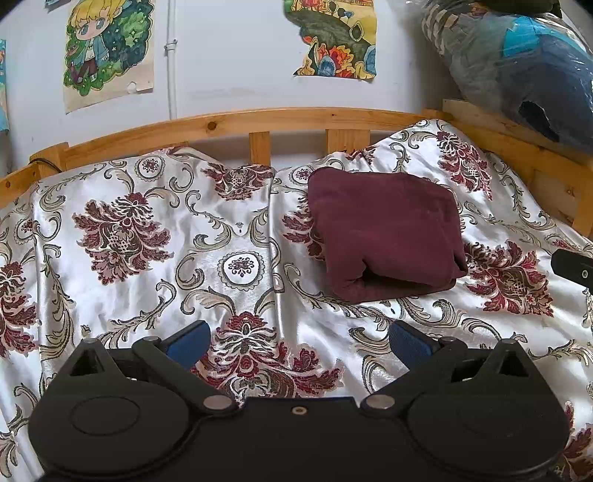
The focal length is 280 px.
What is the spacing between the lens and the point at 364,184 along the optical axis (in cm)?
44.5

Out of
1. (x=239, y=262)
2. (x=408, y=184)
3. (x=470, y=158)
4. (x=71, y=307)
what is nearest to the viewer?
(x=71, y=307)

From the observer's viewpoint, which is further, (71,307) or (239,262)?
(239,262)

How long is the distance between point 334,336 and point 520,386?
0.24 meters

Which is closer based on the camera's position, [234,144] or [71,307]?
[71,307]

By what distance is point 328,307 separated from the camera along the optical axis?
1.074 feet

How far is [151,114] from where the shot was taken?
1.736ft

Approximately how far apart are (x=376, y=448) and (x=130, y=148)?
2.168ft

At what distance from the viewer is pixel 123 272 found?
1.062 ft

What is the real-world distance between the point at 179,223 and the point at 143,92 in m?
0.38

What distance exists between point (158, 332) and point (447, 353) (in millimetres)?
299

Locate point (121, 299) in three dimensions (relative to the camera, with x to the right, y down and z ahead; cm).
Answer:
(-22.4, 5.4, 29.3)

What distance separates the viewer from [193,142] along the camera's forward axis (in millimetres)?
554

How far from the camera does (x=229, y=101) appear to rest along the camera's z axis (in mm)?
574

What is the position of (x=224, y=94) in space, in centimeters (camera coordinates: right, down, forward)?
(-17.9, -38.6, 56.2)

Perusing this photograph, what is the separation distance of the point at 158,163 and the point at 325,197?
33.5 cm

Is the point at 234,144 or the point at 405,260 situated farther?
the point at 234,144

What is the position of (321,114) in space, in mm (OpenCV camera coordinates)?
(51, -333, 589)

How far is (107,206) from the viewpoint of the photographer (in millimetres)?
366

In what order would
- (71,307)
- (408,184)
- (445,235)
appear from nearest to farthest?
1. (71,307)
2. (445,235)
3. (408,184)

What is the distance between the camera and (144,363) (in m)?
0.07

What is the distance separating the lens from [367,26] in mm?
541

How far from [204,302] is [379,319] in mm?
209
